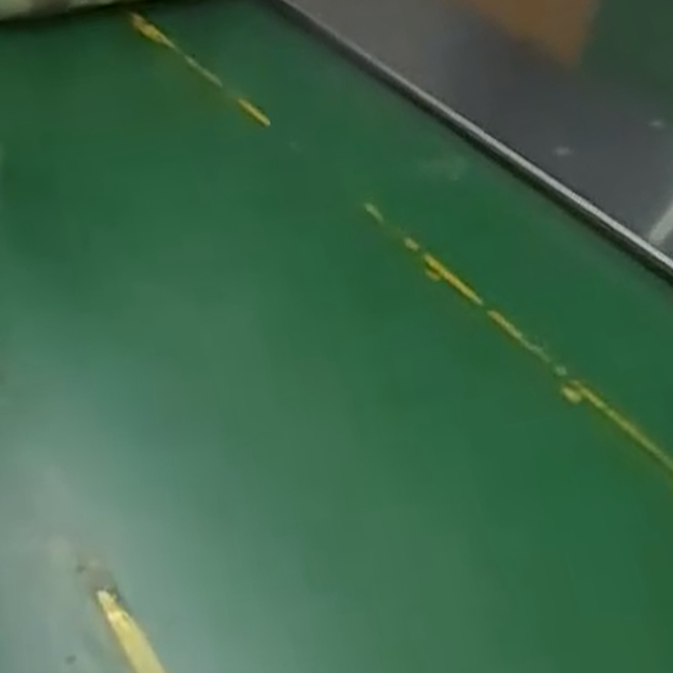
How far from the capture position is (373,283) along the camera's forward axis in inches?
44.90

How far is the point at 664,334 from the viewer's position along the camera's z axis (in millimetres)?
1158

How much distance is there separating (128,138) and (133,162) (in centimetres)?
6.0

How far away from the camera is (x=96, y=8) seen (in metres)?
1.550

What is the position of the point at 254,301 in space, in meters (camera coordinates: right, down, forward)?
(-0.081, -0.036, 1.121)

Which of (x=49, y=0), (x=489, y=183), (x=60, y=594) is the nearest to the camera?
(x=60, y=594)

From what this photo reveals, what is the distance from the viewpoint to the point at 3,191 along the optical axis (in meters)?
1.175

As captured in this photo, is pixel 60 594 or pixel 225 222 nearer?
pixel 60 594

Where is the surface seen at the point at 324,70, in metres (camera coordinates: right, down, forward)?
(-0.015, -0.341, 1.443)

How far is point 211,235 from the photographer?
1175 millimetres

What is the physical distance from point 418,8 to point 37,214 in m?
0.825

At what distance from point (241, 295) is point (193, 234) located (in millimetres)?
98

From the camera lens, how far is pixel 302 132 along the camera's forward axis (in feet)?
4.474

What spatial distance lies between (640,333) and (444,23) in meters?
0.761

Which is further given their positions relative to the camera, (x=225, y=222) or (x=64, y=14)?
(x=64, y=14)

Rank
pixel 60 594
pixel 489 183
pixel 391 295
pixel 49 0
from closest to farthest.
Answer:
pixel 60 594 < pixel 391 295 < pixel 489 183 < pixel 49 0

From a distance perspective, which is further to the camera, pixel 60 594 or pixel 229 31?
pixel 229 31

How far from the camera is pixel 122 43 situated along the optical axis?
1.488 meters

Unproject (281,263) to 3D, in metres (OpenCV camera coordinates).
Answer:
(-0.056, -0.076, 1.158)

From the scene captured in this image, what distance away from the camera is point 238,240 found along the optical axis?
117.5 centimetres

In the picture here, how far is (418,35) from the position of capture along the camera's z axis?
5.720 ft

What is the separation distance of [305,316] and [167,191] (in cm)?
23.0

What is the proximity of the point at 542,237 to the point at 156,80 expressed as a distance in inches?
21.04
